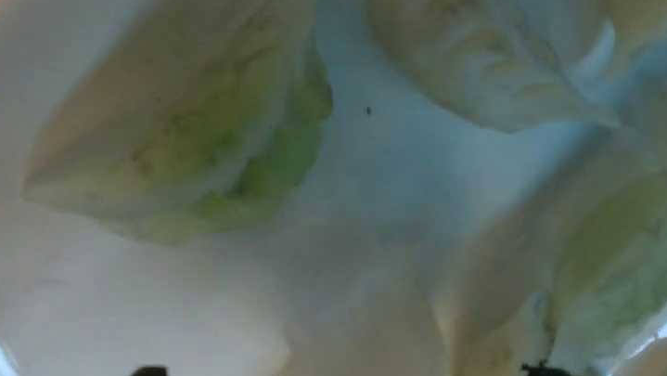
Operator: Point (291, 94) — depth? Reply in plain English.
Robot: It's about 12.7 centimetres away.
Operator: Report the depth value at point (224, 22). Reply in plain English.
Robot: 12.7 centimetres or so.
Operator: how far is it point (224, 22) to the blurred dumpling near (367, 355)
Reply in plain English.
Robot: Somewhere around 5.8 centimetres.
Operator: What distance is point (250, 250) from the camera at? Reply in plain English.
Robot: Its depth is about 13.9 centimetres.
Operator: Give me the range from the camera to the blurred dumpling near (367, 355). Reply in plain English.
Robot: Its depth is about 13.7 centimetres.
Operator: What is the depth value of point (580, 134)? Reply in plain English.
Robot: It's 14.4 centimetres away.
